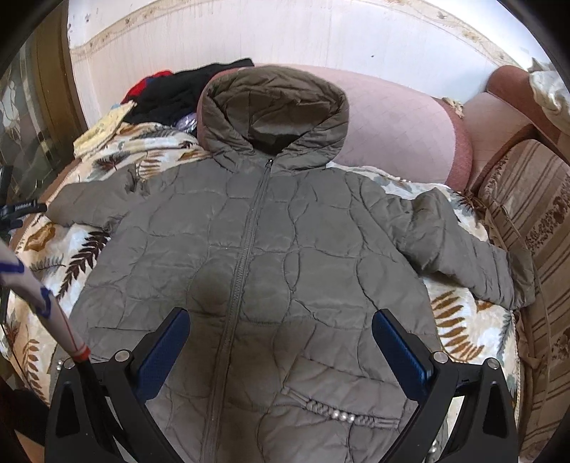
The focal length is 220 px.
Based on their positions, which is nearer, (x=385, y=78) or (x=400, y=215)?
(x=400, y=215)

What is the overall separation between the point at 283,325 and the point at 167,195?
27.8 cm

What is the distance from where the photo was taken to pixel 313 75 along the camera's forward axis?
28.2cm

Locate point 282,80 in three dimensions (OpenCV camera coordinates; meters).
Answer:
(0.001, -0.271, 0.284)

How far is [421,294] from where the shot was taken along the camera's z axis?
0.25 meters

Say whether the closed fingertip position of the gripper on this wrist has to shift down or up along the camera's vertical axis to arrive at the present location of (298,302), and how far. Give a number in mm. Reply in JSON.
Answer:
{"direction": "down", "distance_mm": 30}

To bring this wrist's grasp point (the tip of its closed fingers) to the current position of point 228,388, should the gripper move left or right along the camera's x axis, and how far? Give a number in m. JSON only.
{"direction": "left", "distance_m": 0.055}

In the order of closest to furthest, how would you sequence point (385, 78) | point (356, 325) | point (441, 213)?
1. point (356, 325)
2. point (441, 213)
3. point (385, 78)

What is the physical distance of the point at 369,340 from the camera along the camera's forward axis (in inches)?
8.61

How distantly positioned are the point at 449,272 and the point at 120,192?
0.53 m

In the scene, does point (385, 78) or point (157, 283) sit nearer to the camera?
point (157, 283)

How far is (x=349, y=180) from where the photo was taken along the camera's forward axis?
0.40 meters

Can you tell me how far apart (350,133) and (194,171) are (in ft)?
1.17

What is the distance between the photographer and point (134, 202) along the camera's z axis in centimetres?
30.2

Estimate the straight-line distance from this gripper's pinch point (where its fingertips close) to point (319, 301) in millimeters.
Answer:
130

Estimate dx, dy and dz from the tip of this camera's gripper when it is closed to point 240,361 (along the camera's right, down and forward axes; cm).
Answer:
(-4.4, 8.4, 7.4)

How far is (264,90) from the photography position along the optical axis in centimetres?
29.9

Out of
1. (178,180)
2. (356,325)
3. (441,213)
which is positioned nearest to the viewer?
(356,325)

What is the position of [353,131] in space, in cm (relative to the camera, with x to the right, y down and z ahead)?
(16.6, -26.5, 44.0)

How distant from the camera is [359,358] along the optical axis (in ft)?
0.68

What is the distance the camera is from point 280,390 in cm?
18.5

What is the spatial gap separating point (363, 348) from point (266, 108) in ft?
1.31

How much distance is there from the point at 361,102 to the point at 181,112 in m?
0.52

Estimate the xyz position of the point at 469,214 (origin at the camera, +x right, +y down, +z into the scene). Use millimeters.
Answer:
(496, -84, 418)

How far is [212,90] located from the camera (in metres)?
0.32

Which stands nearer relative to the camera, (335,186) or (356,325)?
(356,325)

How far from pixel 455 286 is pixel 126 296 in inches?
19.24
